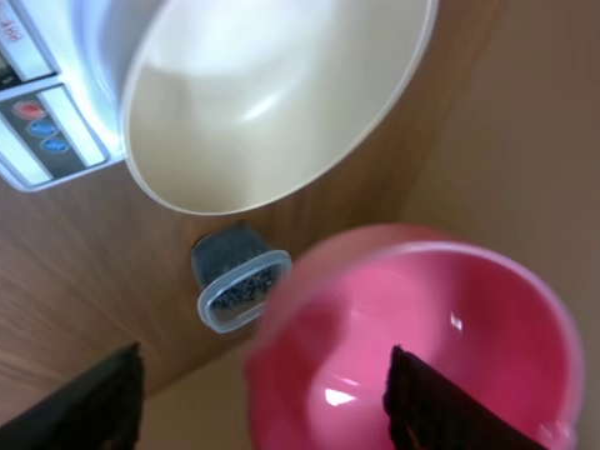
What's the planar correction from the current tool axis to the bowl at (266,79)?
3 millimetres left, 42 millimetres up.
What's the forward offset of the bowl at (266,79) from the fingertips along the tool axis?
209 millimetres.
